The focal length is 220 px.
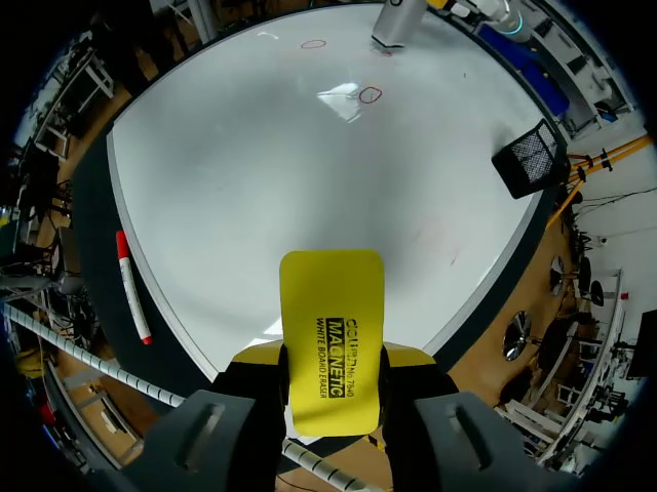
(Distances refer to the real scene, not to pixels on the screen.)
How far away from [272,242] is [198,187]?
105 millimetres

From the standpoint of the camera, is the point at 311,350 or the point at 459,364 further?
the point at 459,364

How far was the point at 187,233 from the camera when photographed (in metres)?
0.183

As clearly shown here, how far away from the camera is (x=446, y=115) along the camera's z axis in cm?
22.7

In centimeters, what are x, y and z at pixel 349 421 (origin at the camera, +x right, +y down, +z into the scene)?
(0.8, 8.7, 8.5)

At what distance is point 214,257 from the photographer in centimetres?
18.4

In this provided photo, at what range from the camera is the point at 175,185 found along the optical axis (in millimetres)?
186

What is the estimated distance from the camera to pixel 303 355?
0.089 m

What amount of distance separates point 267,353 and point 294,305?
0.026 m

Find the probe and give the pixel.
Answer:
(394, 23)

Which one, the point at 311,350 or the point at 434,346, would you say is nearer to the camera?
the point at 311,350

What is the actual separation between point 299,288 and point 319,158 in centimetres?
15.5

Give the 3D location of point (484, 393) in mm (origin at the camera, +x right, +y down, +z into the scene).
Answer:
(227, 216, 214)

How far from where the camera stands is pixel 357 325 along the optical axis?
90 mm

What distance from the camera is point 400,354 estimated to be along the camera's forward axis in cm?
8.8

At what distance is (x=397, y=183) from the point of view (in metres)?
0.208

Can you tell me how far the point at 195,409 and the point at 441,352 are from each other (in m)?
0.236

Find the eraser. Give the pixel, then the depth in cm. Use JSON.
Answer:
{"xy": [331, 339], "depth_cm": 8.9}

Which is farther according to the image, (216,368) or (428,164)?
(428,164)
